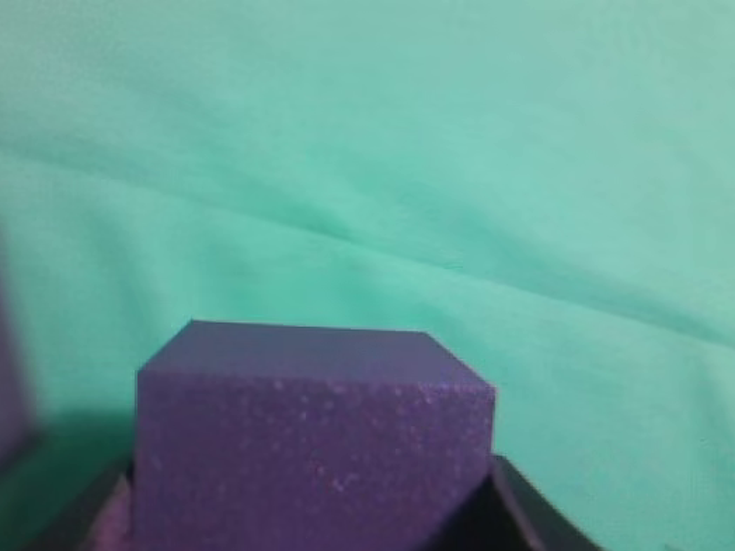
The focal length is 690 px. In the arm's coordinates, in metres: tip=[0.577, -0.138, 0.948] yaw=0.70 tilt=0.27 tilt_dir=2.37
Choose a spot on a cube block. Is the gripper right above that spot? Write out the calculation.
Cube block: at (306, 478)
Spot straight below the gripper: (302, 455)
Error right in the image: about 0.001 m
Error up in the image: about 0.002 m
Image right, in the arm's axes = (cos(yaw), sin(yaw)) = (cos(0.70), sin(0.70)) = (0.765, 0.644)
Image up, in the arm's axes = (-sin(yaw), cos(yaw)) = (-0.644, 0.765)
Move = error right * image right + error up * image up = 0.001 * (0.765, 0.644) + 0.002 * (-0.644, 0.765) = (-0.001, 0.002) m
Target = tip + move = (0.577, -0.138) + (-0.001, 0.002) = (0.576, -0.136) m
Length of the move = sqrt((-0.001)^2 + 0.002^2) = 0.002 m
Lined up (within 0.02 m)? 0.002 < 0.02, so yes
